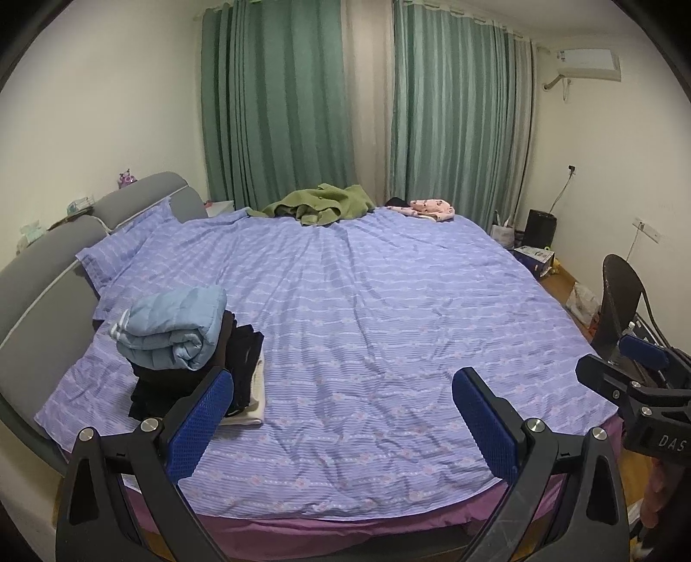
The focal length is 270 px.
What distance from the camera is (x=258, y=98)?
5.825 feet

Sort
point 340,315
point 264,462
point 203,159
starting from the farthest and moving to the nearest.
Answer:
point 203,159 > point 340,315 > point 264,462

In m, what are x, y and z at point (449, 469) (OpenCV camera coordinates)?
(0.207, 0.341, 0.402)

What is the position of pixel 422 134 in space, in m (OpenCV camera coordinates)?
(0.715, -1.409, 1.991)

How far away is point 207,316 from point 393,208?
57.04 inches

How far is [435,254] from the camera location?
1.119 metres

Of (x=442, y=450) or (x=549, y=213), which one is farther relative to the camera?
(x=549, y=213)

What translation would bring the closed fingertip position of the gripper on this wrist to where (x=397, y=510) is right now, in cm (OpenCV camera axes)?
(10.1, 35.8, 22.4)

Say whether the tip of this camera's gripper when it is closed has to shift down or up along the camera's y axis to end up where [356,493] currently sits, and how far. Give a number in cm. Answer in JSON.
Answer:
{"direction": "down", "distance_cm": 32.8}

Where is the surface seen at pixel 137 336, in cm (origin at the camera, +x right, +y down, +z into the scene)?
(-38.1, 8.0, 38.3)

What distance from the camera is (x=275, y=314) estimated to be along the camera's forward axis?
2.521 ft

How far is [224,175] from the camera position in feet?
7.009

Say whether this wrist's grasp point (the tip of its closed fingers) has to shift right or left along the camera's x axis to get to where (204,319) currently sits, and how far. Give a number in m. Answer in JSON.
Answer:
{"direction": "left", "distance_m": 0.232}

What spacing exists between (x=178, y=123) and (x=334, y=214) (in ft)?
5.503

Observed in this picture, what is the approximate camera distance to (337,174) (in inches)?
88.13

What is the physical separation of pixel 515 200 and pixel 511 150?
551mm

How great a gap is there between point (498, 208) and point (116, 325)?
311.1cm

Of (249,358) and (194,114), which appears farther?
(194,114)

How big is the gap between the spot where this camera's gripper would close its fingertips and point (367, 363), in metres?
0.516

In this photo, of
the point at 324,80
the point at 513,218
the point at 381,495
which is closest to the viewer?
the point at 381,495

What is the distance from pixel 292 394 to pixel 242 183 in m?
2.176

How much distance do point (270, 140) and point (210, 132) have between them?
23.24 inches

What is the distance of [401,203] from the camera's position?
6.067ft

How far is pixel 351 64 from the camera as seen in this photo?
163.0 centimetres

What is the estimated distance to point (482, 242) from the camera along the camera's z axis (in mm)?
1308

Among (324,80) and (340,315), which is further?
(324,80)

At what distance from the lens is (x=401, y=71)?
5.396ft
